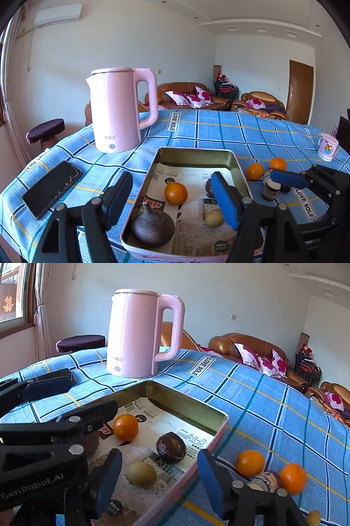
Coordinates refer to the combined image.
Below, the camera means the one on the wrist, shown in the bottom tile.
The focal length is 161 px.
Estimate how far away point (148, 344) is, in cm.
35.3
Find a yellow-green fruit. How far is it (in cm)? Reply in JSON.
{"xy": [141, 474], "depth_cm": 15.1}
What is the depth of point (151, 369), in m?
0.40
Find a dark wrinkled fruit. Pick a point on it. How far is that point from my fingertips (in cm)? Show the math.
Where the fingertips would meet: at (159, 454), depth ≈ 12.9 cm
Dark wrinkled fruit: at (171, 447), depth ≈ 17.3 cm
Ahead = object depth − fingertip depth = 17.3 − 12.9 = 4.4 cm
Right of the fingertips ≈ 1.3 cm
Down from the fingertips ≈ 0.5 cm
Straight-line distance = √(ahead² + right² + down²) = √(4.4² + 1.3² + 0.5²) = 4.6 cm
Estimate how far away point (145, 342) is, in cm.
34.8
